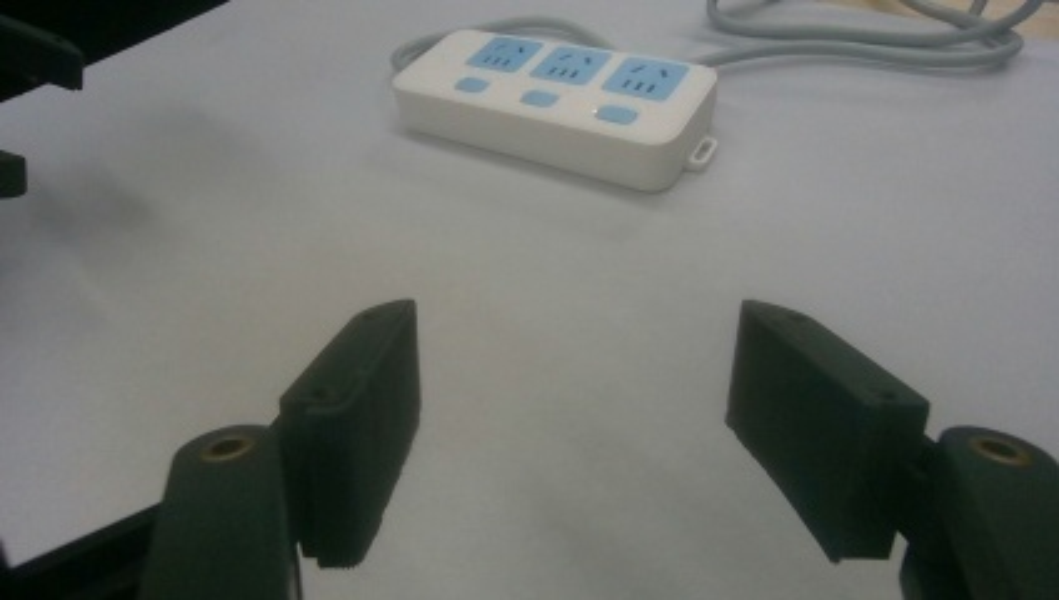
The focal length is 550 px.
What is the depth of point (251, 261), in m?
0.266
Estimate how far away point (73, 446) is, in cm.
21.2
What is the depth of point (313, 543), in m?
0.069
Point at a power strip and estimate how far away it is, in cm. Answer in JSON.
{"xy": [593, 111], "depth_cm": 25.8}
